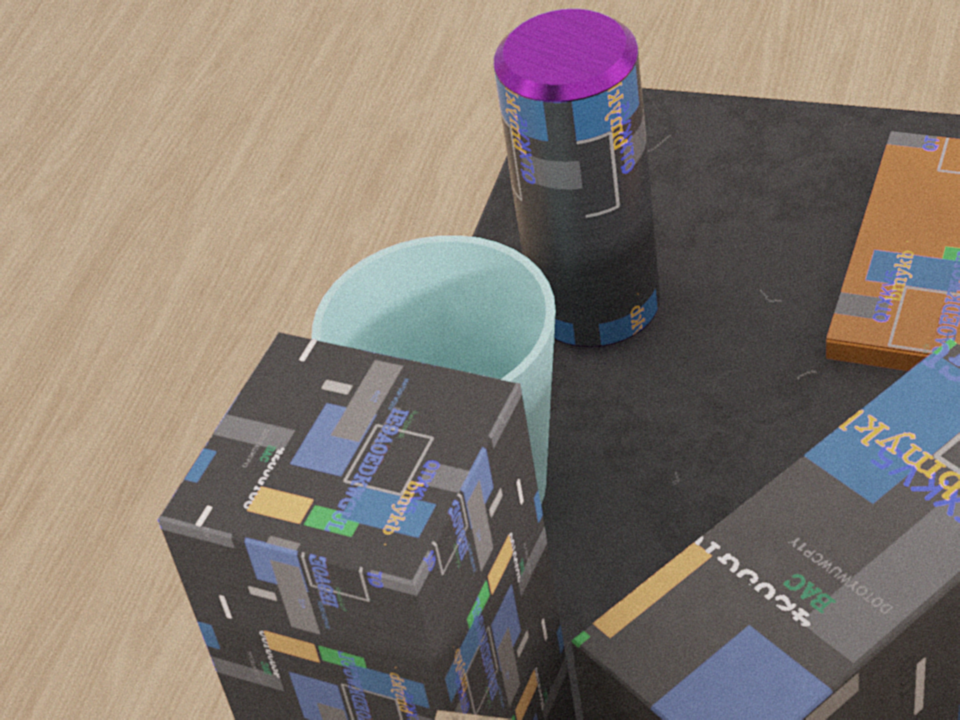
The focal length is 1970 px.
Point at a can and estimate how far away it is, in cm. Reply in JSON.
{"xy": [581, 170], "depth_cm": 72.2}
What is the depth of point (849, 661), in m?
0.552
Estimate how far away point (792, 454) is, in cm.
74.2
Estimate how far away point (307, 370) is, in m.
0.532
